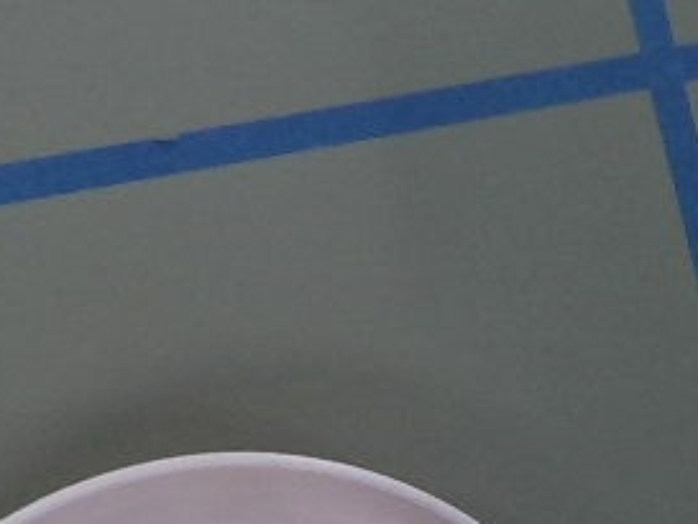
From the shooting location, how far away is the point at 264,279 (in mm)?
278

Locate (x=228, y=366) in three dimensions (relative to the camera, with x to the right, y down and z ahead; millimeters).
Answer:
(-28, 24, 275)

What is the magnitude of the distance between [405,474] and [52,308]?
9.0 centimetres

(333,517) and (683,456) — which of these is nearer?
(333,517)

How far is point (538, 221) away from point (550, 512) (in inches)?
2.72

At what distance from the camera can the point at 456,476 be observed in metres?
0.28

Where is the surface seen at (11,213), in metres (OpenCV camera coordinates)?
(-0.078, -0.011, 0.268)

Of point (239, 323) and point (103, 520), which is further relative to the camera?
point (239, 323)

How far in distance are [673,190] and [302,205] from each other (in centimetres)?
9.3

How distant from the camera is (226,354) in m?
0.28

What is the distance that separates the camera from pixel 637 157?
298 millimetres

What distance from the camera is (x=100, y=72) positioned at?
10.80 inches

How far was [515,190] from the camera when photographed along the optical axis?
291 mm

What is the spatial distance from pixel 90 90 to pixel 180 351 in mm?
65

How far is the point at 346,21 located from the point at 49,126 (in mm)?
76

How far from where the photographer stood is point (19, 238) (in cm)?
26.8

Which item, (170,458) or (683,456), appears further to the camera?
(683,456)

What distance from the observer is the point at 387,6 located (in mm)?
289

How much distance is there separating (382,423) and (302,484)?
0.097 ft

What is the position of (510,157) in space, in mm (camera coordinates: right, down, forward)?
(39, -26, 292)

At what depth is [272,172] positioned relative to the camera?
0.28 meters
